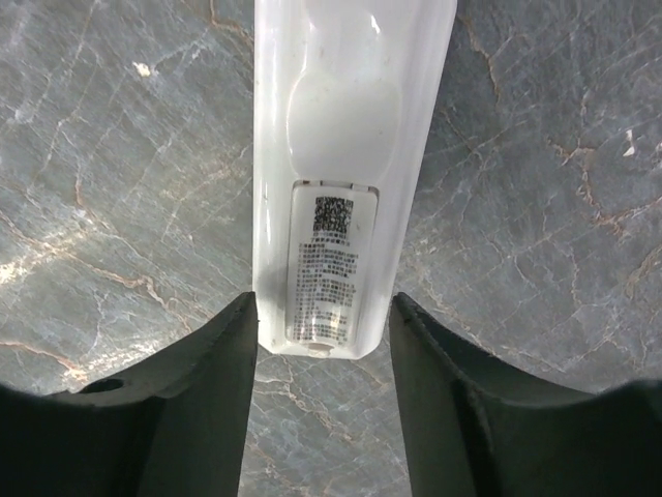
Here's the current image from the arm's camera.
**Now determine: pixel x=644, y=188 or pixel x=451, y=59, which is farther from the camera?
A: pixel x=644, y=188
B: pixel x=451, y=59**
A

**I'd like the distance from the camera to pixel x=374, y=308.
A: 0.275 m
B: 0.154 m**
B

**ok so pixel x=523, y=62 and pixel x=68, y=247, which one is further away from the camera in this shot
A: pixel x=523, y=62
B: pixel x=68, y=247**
B

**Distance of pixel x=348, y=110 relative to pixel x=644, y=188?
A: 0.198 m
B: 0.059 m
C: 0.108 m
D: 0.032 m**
C

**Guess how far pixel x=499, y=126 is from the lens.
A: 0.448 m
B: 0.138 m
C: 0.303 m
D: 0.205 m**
B

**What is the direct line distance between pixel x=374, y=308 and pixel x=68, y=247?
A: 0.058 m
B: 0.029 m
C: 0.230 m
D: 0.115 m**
D

